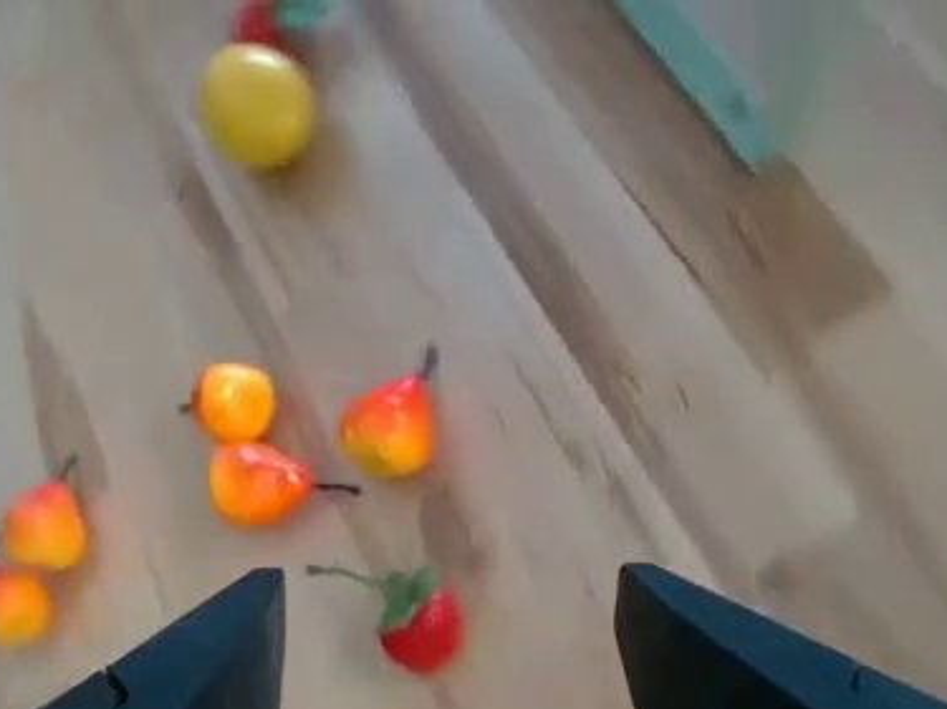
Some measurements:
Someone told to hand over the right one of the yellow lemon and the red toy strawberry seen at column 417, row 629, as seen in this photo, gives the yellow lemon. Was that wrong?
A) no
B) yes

B) yes

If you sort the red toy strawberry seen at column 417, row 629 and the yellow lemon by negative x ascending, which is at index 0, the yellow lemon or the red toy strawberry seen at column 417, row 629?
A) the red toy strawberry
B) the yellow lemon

A) the red toy strawberry

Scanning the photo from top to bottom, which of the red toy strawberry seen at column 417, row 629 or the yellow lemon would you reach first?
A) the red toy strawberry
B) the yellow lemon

B) the yellow lemon

